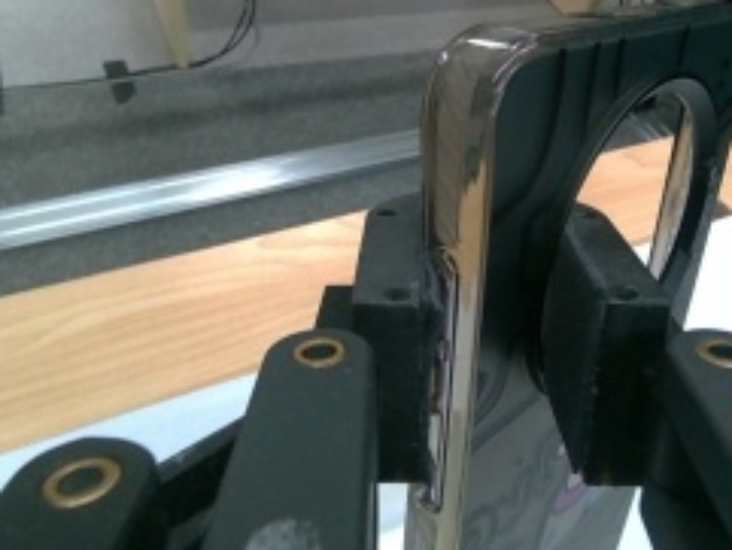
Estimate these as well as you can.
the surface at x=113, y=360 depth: 35.9 centimetres
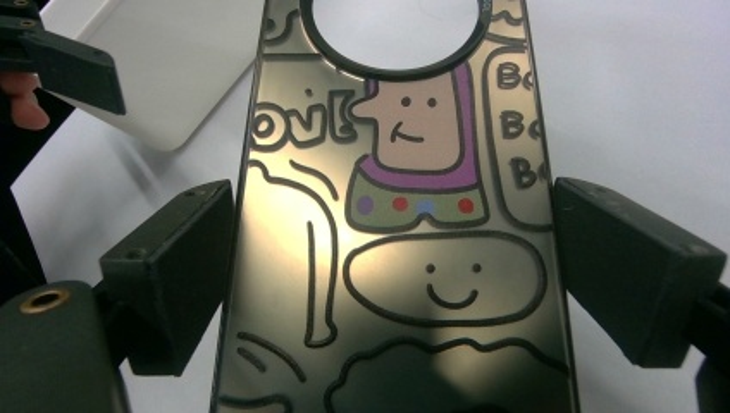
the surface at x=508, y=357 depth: 7.3 centimetres
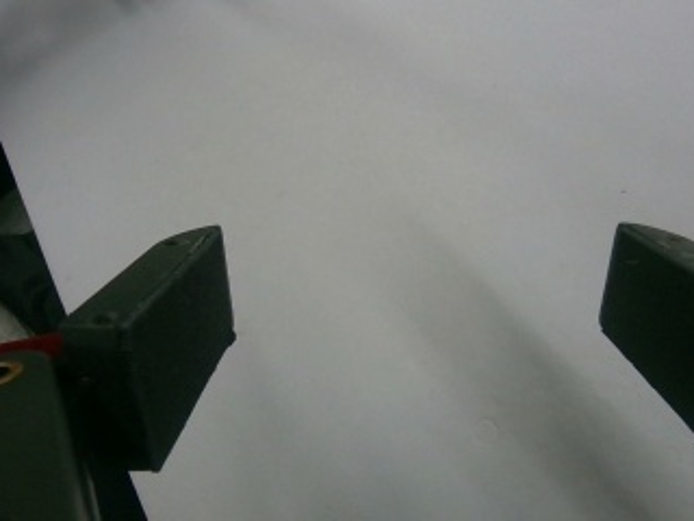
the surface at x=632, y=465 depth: 11.5 centimetres
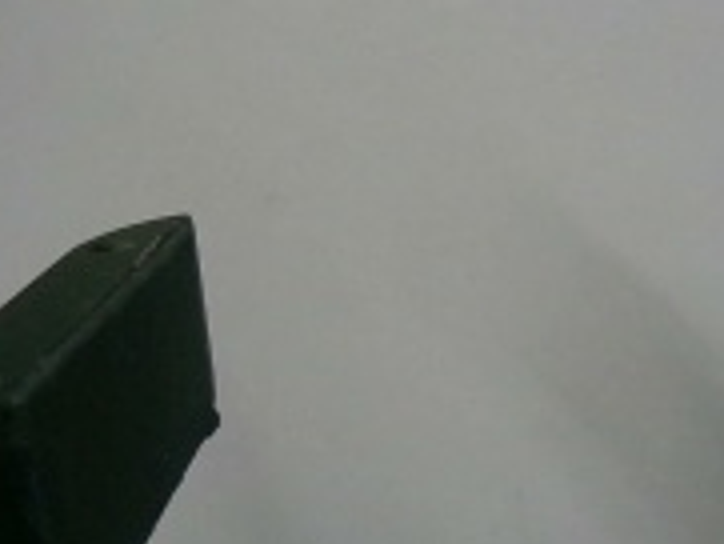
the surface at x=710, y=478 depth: 13.7 centimetres
